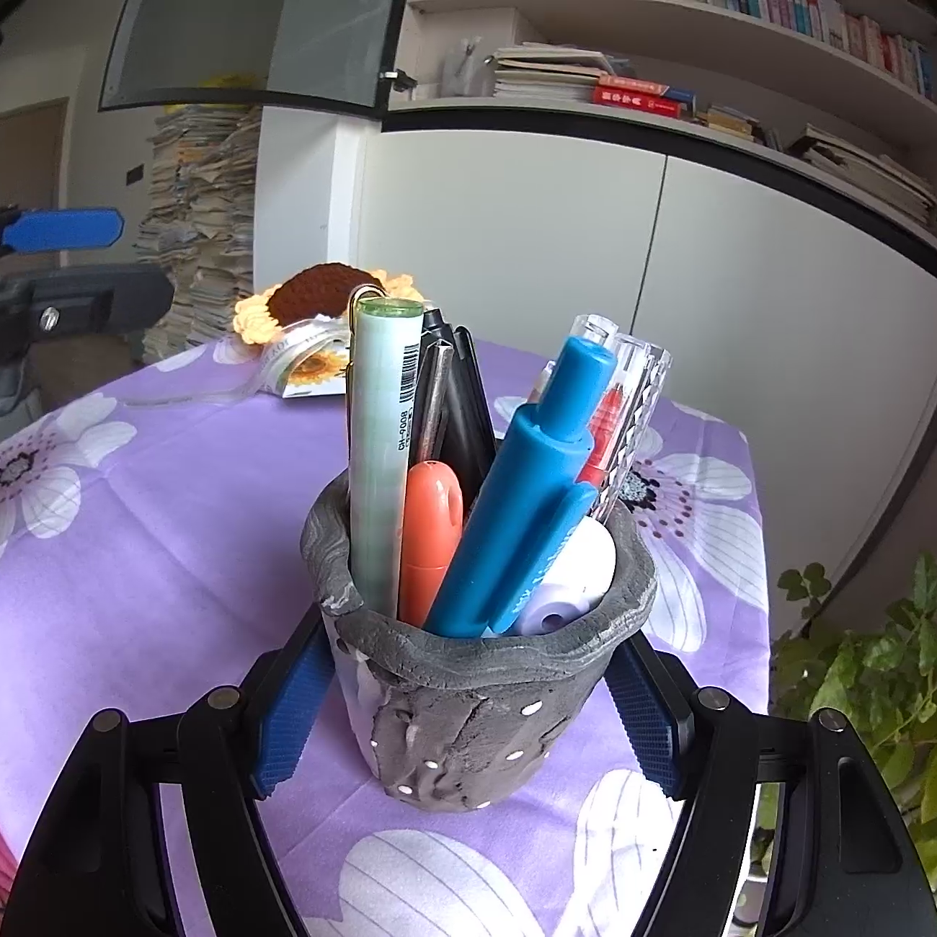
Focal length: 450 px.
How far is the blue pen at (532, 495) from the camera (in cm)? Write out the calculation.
Physical size ≈ 1.4 cm
Opposite edges: (487, 475), (581, 517)
Apparent size = √((581 − 487)² + (517 − 475)²) = 103 px
Depth = focal length × physical size / apparent size = 450 × 1.4 / 103 = 6.1 cm
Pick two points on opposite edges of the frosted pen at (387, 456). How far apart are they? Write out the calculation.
Physical size ≈ 1.1 cm
Opposite edges: (349, 453), (408, 458)
Apparent size = √((408 − 349)² + (458 − 453)²) = 59 px
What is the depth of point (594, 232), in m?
0.56
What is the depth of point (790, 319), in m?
0.49
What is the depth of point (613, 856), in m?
0.11
